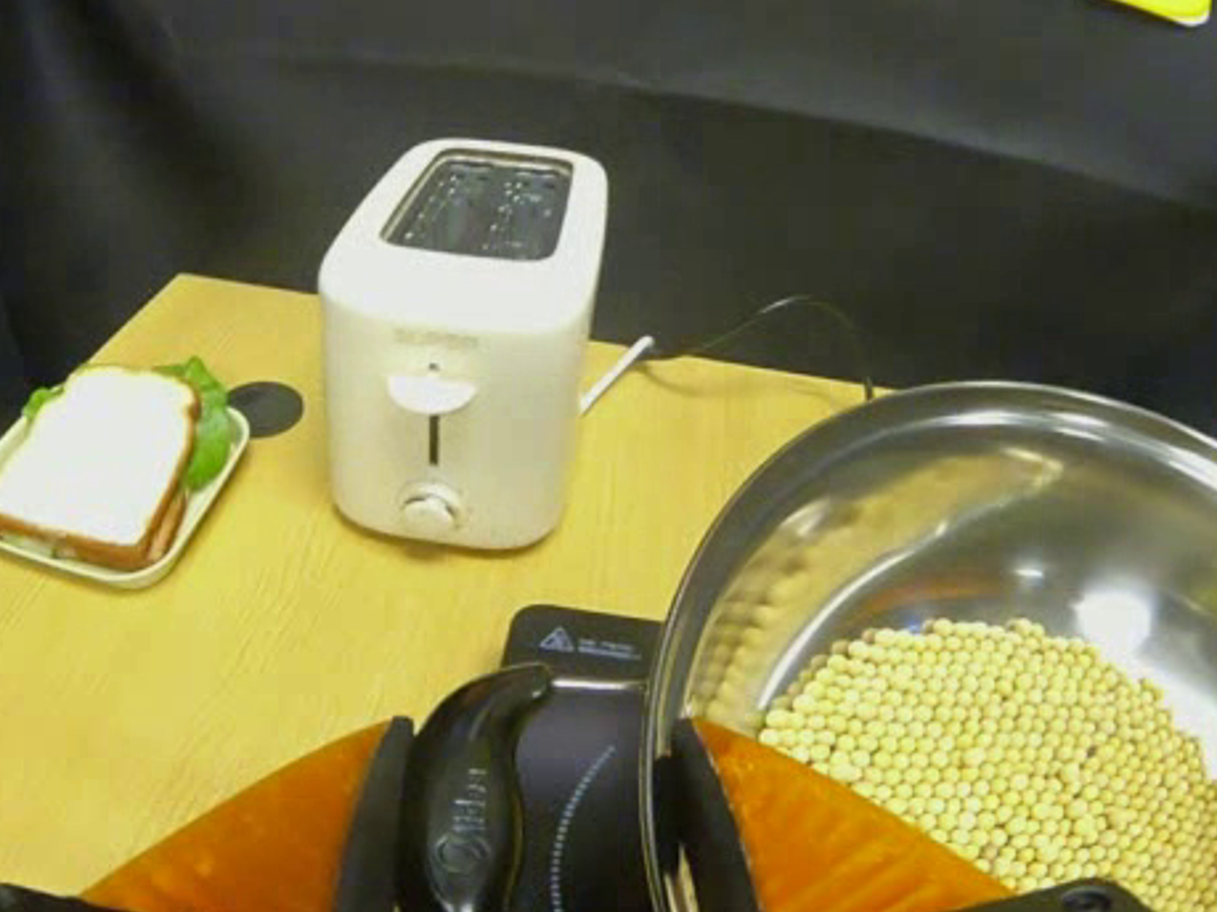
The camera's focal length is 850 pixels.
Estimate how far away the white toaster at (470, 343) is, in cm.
35.3
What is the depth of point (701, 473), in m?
0.485
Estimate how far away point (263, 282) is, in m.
0.654
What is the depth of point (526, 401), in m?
0.354
